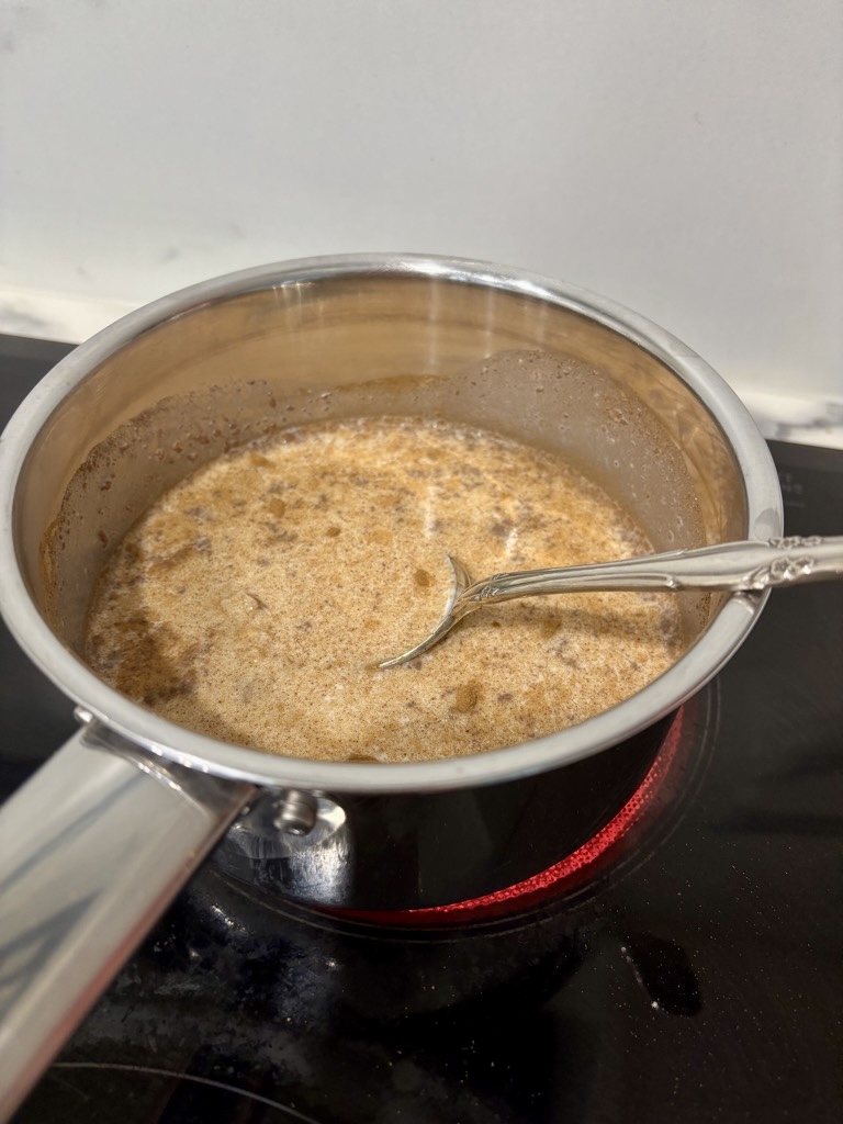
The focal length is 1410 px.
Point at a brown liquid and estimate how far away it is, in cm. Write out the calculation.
Pixel: (366, 591)
Edge pixels: (96, 599), (666, 595)
Size in pixels = √((666 - 96)² + (599 - 595)²) = 570 px
Actual size ≈ 14.9 cm
Distance from the camera = focal length × actual size / size in pixels = 1410 × 14.9 / 570 = 36.9 cm
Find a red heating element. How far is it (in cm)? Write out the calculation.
Pixel: (557, 870)
Edge pixels: (351, 918), (682, 739)
Size in pixels = √((682 - 351)² + (918 - 739)²) = 376 px
Actual size ≈ 8.9 cm
Distance from the camera = focal length × actual size / size in pixels = 1410 × 8.9 / 376 = 33.4 cm
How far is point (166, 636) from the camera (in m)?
0.36
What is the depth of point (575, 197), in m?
0.41
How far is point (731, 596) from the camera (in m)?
0.29
